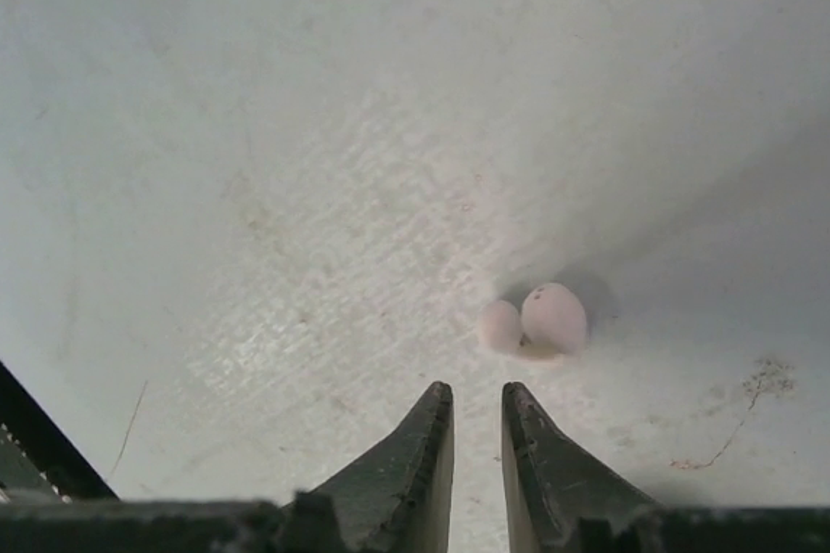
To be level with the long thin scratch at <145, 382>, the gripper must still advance 5 centimeters.
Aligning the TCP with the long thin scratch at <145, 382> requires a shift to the left.
